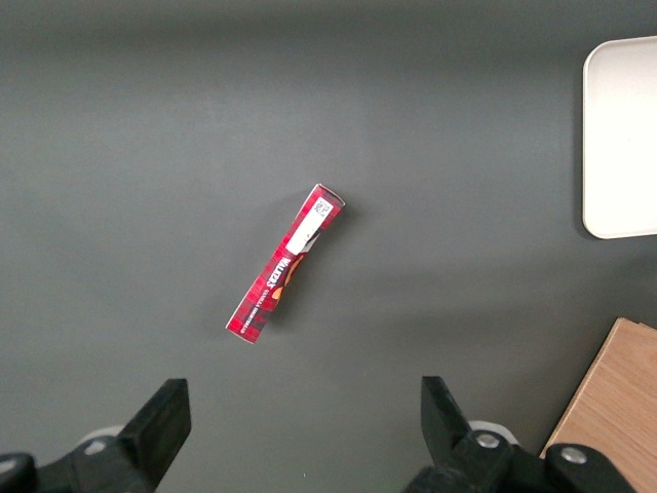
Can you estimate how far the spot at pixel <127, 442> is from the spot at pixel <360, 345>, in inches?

It's about 20.3 in.

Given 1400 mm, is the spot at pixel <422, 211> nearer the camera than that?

yes

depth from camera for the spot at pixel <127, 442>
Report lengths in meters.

Maybe 0.102 m.

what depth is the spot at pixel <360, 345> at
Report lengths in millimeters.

Roughly 600 mm from the viewpoint.

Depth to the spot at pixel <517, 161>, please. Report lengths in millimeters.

558 mm or so.

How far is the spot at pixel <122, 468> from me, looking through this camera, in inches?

Estimated at 3.5 in.

